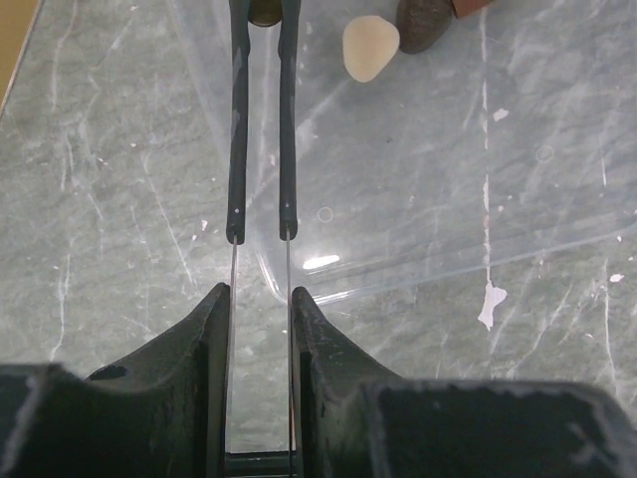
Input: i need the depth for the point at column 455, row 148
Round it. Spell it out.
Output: Twenty-eight centimetres
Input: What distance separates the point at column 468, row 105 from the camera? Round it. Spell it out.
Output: Twenty-seven centimetres
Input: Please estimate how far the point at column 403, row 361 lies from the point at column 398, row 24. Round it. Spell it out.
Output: Twenty-three centimetres
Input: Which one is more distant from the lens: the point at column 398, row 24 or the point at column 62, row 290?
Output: The point at column 62, row 290
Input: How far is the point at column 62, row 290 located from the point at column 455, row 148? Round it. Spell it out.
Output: Thirty-one centimetres
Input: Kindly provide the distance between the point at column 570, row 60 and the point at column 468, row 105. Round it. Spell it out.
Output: Six centimetres
